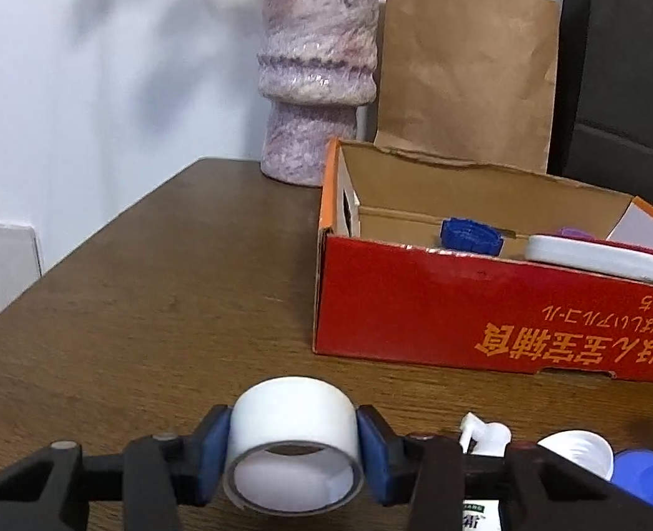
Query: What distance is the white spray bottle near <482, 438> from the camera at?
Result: About 17.4 cm
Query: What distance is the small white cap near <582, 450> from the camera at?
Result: About 16.3 cm
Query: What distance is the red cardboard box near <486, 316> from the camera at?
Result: About 22.9 cm
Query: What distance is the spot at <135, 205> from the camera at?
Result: About 41.9 cm
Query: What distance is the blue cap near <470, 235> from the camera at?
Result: About 37.7 cm
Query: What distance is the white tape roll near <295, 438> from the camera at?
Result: About 11.9 cm
